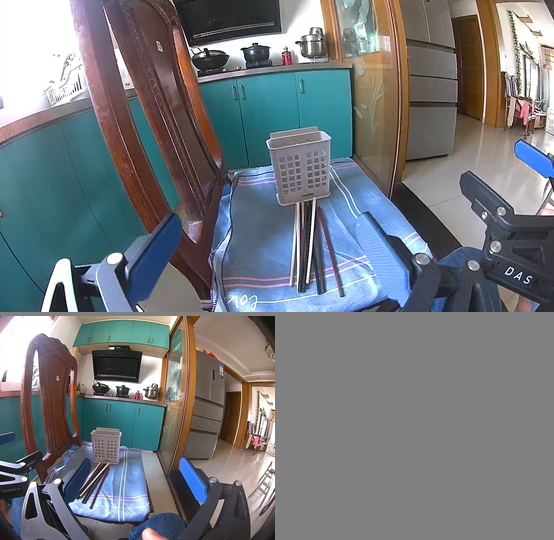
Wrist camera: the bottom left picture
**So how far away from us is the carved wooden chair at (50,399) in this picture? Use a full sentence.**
In this image, the depth of the carved wooden chair at (50,399) is roughly 0.31 m.

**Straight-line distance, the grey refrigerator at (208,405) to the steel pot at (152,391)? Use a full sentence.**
Going straight from the grey refrigerator at (208,405) to the steel pot at (152,391) covers 1.00 m.

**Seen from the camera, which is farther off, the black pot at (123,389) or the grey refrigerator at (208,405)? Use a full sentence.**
Looking at the black pot at (123,389) and the grey refrigerator at (208,405), the one further back is the black pot.

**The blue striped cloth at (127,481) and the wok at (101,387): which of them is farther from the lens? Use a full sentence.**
Checking the blue striped cloth at (127,481) against the wok at (101,387), the farther from the camera turns out to be the wok.

